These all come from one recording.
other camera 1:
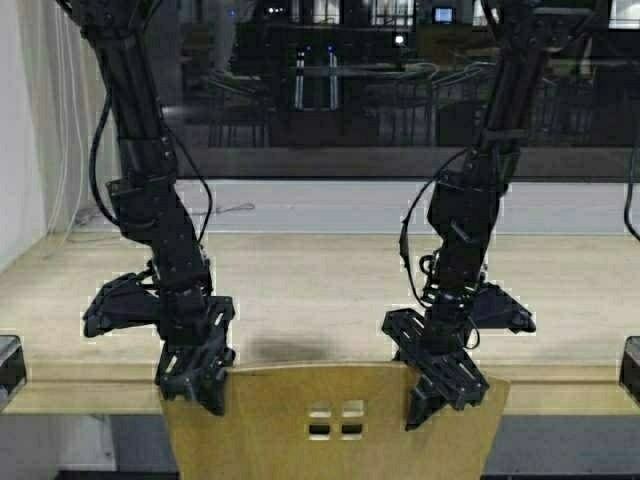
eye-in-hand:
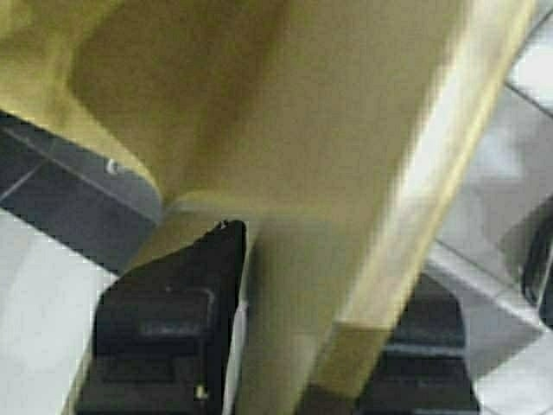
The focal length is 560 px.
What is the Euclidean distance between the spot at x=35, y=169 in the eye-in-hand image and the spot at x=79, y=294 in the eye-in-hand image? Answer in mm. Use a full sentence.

The actual distance between the spot at x=35, y=169 in the eye-in-hand image and the spot at x=79, y=294 in the eye-in-hand image is close to 277 mm.

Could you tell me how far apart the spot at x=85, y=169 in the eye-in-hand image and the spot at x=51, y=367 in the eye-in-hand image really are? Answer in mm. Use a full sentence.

Between the spot at x=85, y=169 in the eye-in-hand image and the spot at x=51, y=367 in the eye-in-hand image, the distance is 388 mm.

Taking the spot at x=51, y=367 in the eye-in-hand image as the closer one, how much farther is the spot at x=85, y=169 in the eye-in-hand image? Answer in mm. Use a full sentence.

The difference in camera distance, the spot at x=85, y=169 in the eye-in-hand image minus the spot at x=51, y=367 in the eye-in-hand image, is 246 mm.

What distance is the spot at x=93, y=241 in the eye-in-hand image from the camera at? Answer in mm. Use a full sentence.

The range from the camera to the spot at x=93, y=241 in the eye-in-hand image is 1006 mm.

